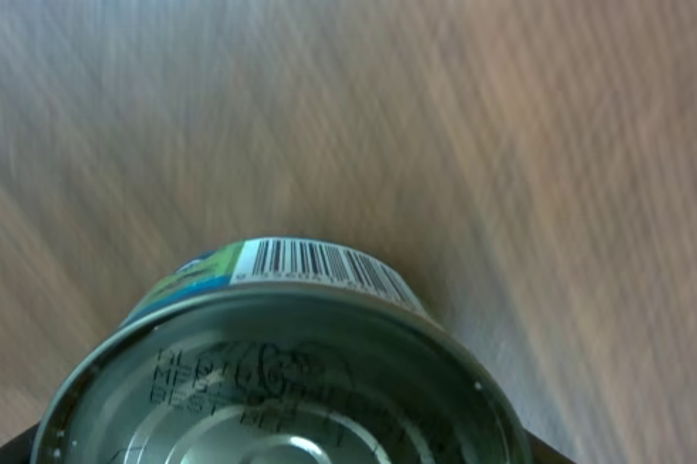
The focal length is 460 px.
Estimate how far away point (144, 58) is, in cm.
8.2
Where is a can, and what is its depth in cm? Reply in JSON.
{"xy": [278, 392], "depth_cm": 6.7}
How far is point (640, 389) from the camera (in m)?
0.11
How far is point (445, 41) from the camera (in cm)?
8.4
